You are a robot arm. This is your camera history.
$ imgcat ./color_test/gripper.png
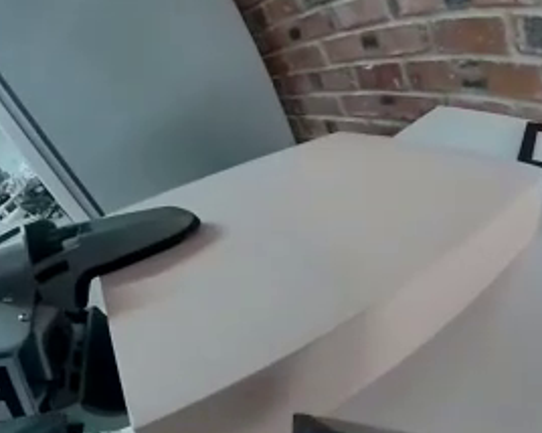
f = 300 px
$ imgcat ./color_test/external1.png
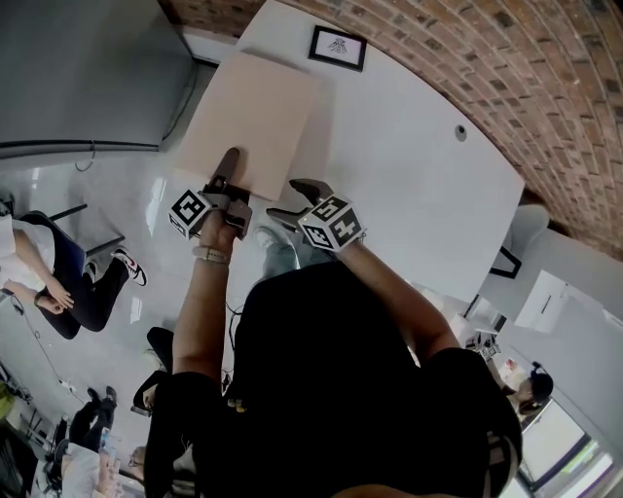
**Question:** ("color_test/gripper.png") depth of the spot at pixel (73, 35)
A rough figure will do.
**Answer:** Around 471 mm.

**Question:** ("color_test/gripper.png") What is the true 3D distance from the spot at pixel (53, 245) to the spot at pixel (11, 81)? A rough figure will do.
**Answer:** Around 520 mm.

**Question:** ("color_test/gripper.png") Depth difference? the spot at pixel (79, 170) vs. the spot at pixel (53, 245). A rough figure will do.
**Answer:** Around 389 mm.

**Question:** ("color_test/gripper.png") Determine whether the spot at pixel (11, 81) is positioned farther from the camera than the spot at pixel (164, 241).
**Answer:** Yes.

